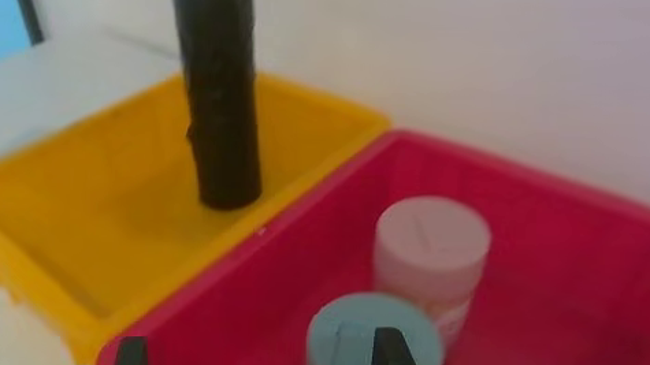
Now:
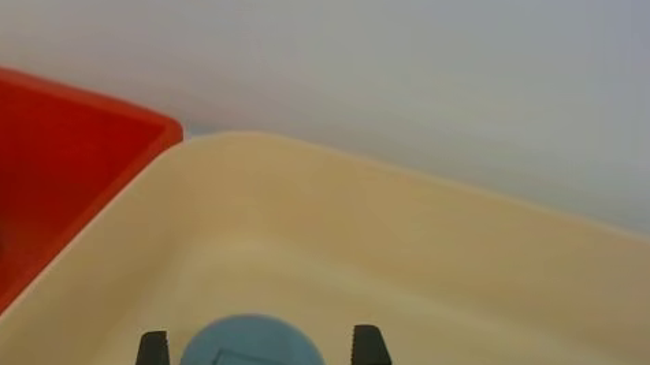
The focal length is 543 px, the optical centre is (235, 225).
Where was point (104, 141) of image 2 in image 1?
[589, 240]
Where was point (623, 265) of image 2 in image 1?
out of view
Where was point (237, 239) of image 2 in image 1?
out of view
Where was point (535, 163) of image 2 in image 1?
out of view
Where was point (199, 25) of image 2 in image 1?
out of view
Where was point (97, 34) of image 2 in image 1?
[525, 107]
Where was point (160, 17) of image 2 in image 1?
[627, 94]
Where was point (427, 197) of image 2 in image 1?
out of view
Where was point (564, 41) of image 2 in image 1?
out of view
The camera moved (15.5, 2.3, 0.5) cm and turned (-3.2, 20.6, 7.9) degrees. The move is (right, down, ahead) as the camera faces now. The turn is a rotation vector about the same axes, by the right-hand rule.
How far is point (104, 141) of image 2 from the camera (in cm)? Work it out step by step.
In image 1: (589, 240)
Lens distortion: small
Without the rotation = (589, 240) rotated by (3.2, -20.6, -7.9) degrees = (353, 180)
Parallax in x = 353 - 104 = 249 px
Pixels from centre = 353 - 235 = 118 px
Depth = (focal length * move right - pixels from centre * move ahead) / parallax = (543 * 15.5 - 118 * 0.5) / 249 = (8416.5 - 59) / 249 = 8357.5 / 249 = 33.6 cm
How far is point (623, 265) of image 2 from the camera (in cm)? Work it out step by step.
In image 1: out of view, so can't triangulate
Depth: about 26.0 cm
